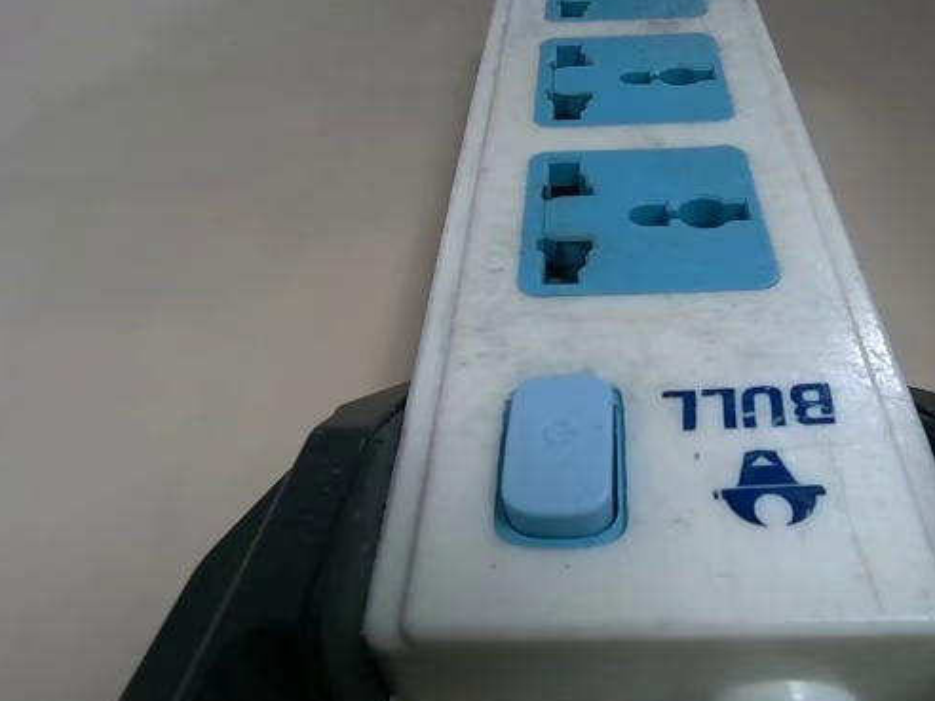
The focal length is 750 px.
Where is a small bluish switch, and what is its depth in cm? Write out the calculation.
Pixel: (561, 443)
Endpoints: (504, 457), (614, 457)
Apparent size = 614 - 504 = 110 px
Real size ≈ 1.0 cm
Distance = focal length × real size / apparent size = 750 × 1.0 / 110 = 6.8 cm
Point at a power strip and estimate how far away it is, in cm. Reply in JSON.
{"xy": [671, 530], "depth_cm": 6.9}
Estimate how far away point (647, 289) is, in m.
0.09
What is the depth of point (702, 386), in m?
0.08
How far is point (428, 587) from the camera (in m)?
0.07
